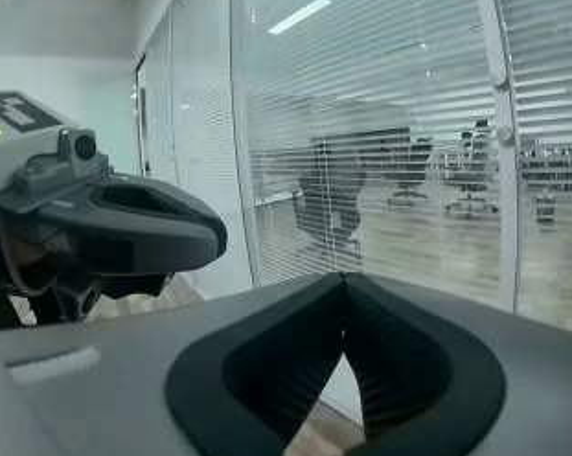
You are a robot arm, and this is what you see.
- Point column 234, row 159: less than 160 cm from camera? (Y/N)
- Y
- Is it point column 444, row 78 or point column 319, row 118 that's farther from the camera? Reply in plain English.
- Of point column 444, row 78 and point column 319, row 118, the one farther from the camera is point column 319, row 118.
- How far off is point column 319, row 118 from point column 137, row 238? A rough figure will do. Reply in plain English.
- A straight line from point column 137, row 238 to point column 319, row 118 would be 53 cm long.
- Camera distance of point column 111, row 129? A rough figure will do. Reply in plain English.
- The range from the camera to point column 111, row 129 is 250 cm.
